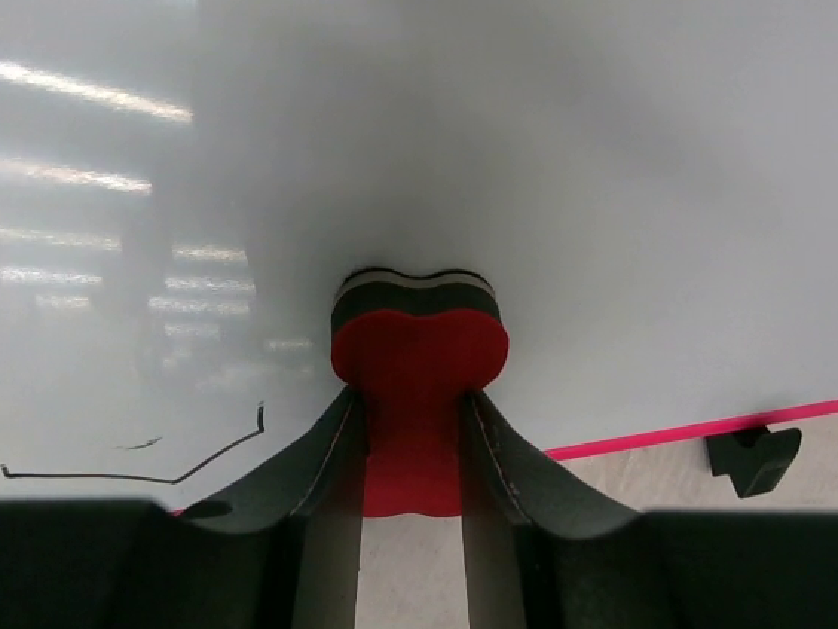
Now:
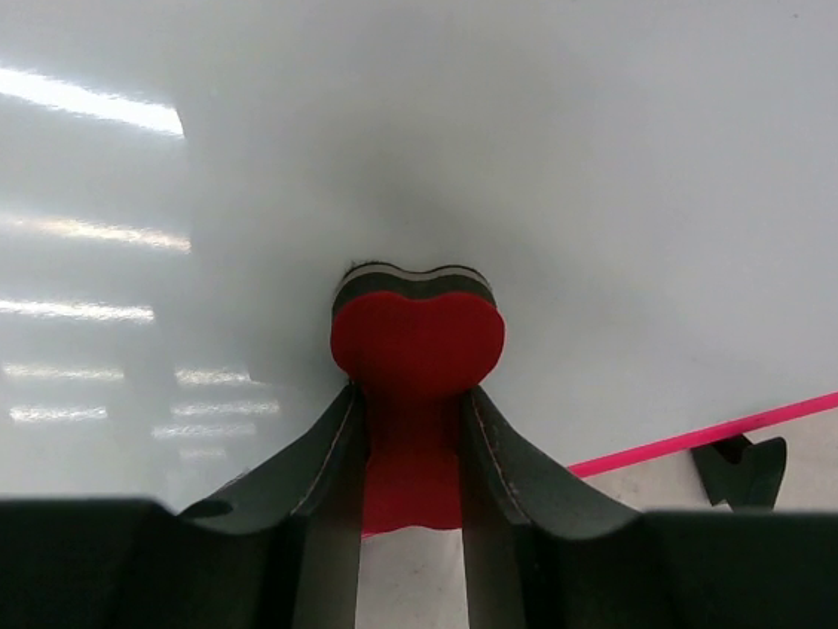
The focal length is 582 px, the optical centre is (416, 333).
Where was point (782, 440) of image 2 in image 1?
[798, 431]
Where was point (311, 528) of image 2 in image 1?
on the gripper
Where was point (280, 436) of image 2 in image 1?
[304, 393]
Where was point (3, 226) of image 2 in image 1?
[21, 173]
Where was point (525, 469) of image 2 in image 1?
on the gripper
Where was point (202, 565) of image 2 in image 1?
on the gripper
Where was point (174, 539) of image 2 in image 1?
on the gripper
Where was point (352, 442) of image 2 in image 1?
on the gripper
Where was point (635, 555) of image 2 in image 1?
on the gripper
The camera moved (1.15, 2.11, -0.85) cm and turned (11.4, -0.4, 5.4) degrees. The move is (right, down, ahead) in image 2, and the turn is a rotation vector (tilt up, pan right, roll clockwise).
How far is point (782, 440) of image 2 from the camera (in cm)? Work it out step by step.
Same point in image 1: (798, 431)
Lens distortion: small
Without the rotation = (798, 431) rotated by (-11.4, 0.4, -5.4) degrees = (836, 517)
Parallax in y = 517 - 440 = 77 px
Pixels from centre = 517 - 333 = 184 px
Depth = (focal length * move down - pixels from centre * move ahead) / parallax = (582 * 2.11 - 184 * (-0.85)) / 77 = (1228.02 - (-156.4)) / 77 = 1384.42 / 77 = 18.0 cm
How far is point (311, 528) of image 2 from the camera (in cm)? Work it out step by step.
Same point in image 1: it moves with the camera, so can't triangulate
Estimated depth ≈ 6.6 cm
